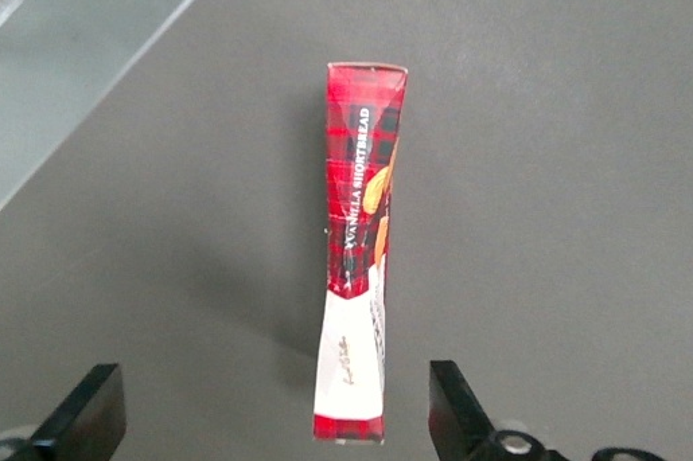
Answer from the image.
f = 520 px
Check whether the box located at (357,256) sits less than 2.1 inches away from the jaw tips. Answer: No.
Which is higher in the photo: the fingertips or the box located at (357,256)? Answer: The box located at (357,256).
